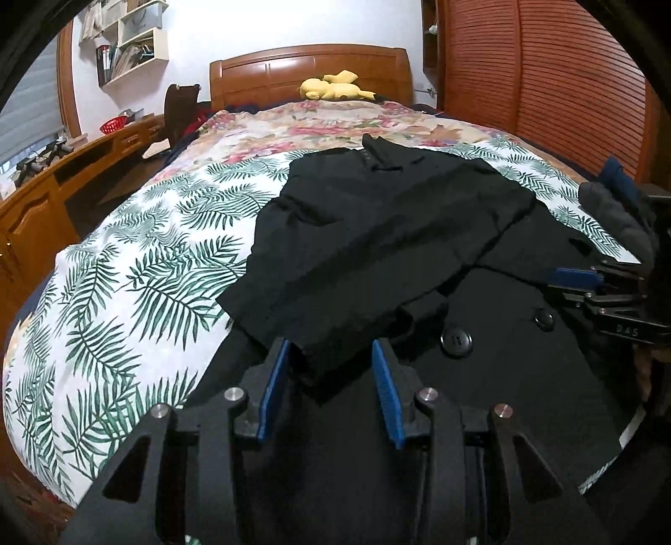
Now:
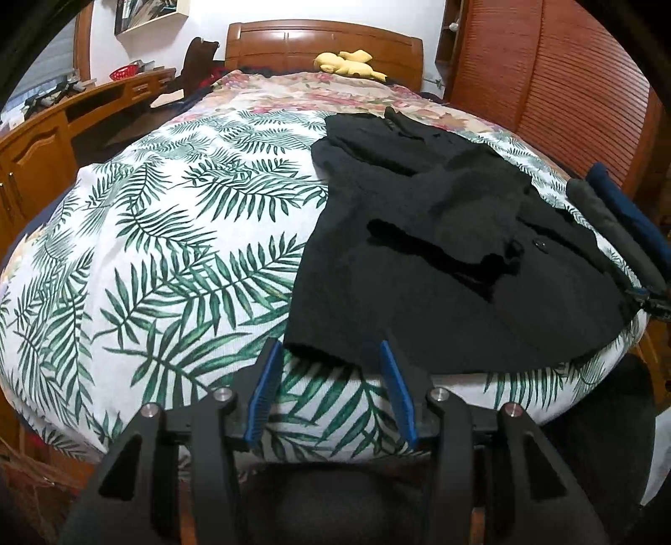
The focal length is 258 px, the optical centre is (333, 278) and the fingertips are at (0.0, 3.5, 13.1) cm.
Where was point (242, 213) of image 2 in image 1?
[164, 330]
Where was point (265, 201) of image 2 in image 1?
[184, 315]
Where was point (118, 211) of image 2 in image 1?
[68, 329]
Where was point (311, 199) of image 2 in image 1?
[222, 316]
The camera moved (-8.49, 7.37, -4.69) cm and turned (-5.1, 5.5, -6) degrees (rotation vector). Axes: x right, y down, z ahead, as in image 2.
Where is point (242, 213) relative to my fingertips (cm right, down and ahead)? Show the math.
Same point in image 1: (164, 330)
Lens distortion: too large to triangulate
Depth: about 22.4 cm
Right of the camera: about -8.5 cm
Down from the camera: about -6.1 cm
From the fingertips = (right, down, depth) - fingertips = (-8.5, -6.1, 22.4) - (0.0, 3.5, 13.1) = (-8.5, -9.6, 9.3) cm
Between the fingers? no
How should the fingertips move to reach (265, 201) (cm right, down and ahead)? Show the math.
Same point in image 1: (184, 315)
Lens distortion: too large to triangulate
Depth: about 23.2 cm
Right of the camera: about -6.4 cm
Down from the camera: about -7.3 cm
From the fingertips = (right, down, depth) - fingertips = (-6.4, -7.3, 23.2) - (0.0, 3.5, 13.1) = (-6.4, -10.8, 10.1) cm
Between the fingers? no
